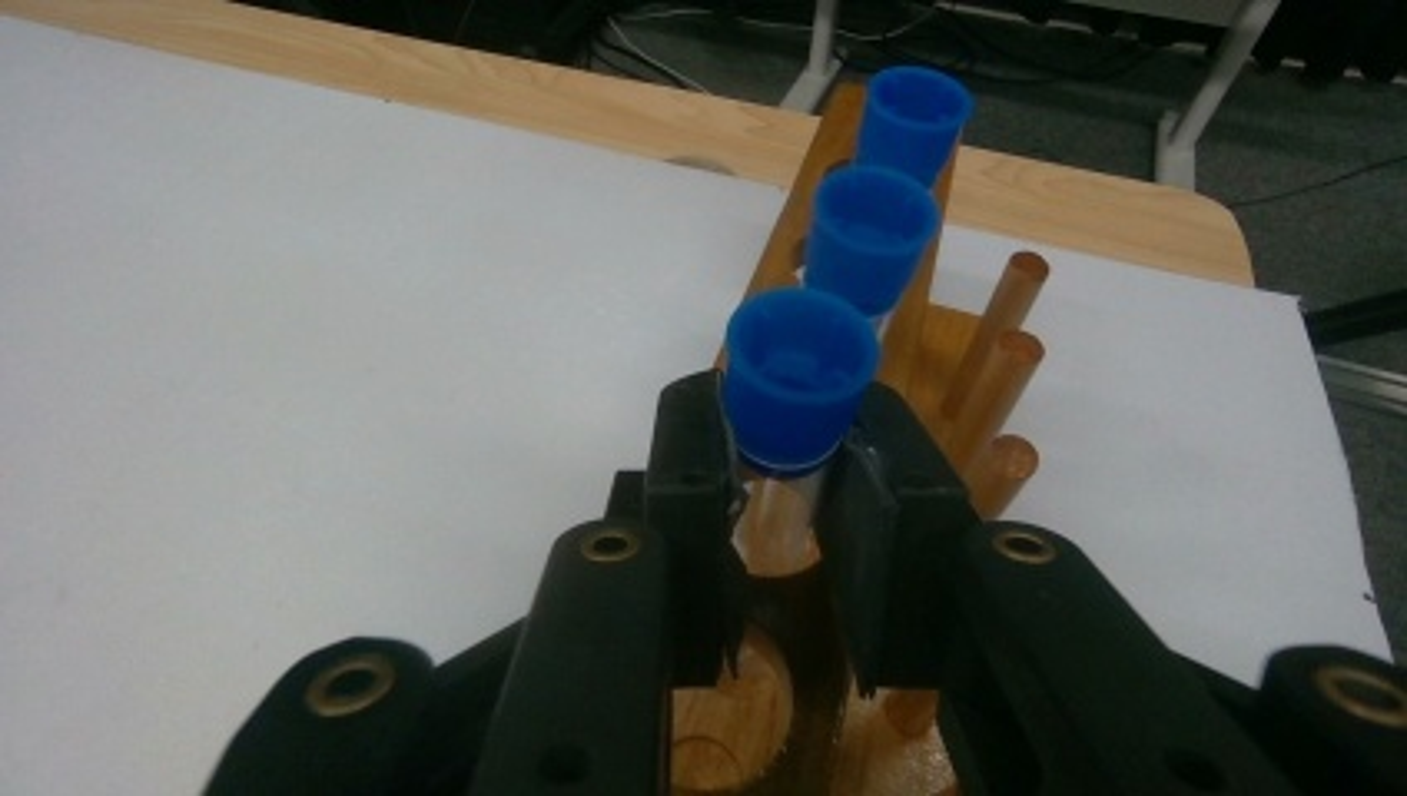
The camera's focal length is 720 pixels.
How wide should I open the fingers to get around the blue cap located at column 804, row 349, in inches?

0.5

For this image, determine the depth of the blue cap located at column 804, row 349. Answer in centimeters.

6.9

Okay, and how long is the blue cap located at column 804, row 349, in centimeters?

1.9

